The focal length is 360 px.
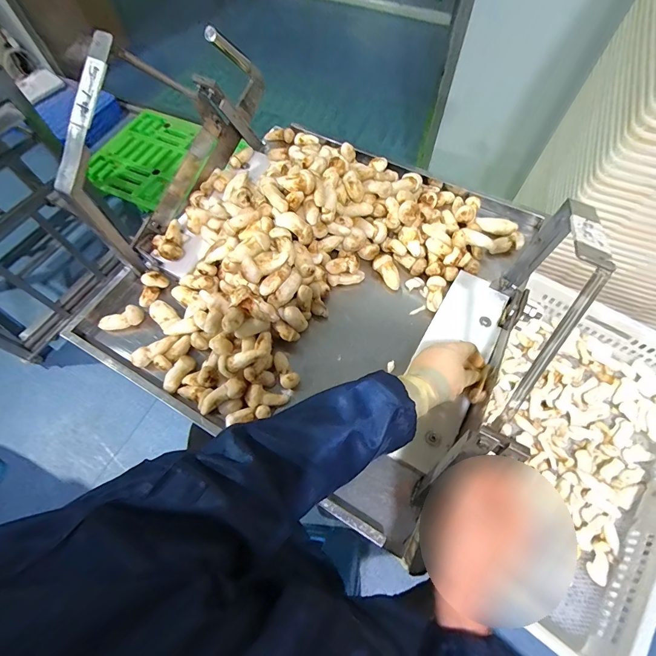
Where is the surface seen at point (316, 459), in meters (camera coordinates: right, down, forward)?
(-0.011, 0.123, 0.335)

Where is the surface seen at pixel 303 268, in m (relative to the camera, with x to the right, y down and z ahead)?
(-0.037, -0.088, 0.534)

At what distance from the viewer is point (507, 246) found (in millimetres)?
599

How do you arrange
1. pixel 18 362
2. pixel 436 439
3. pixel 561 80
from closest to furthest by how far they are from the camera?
pixel 436 439
pixel 561 80
pixel 18 362

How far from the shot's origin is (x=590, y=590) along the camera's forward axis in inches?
23.40

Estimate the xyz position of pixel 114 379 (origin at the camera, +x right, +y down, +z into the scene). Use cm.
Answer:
(-80.4, 19.4, 134.0)

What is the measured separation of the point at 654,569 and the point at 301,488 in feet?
1.978

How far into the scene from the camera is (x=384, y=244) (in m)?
0.619

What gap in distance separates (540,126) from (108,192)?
5.472 ft

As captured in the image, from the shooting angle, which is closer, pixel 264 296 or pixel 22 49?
pixel 264 296

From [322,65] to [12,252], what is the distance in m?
1.780

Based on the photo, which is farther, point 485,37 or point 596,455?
point 485,37

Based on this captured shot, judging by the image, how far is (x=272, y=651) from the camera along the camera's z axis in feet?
0.675

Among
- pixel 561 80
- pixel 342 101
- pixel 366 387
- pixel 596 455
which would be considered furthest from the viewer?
pixel 342 101

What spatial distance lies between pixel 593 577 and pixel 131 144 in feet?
6.755

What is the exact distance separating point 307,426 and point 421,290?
1.106ft

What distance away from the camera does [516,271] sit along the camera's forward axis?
547mm

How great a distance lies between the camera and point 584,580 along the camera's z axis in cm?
60.2

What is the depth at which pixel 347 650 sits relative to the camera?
9.97 inches

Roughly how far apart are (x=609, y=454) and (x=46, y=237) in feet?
7.230

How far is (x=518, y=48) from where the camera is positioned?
3.324 feet

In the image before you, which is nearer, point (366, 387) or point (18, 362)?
point (366, 387)

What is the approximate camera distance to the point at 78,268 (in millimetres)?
1633
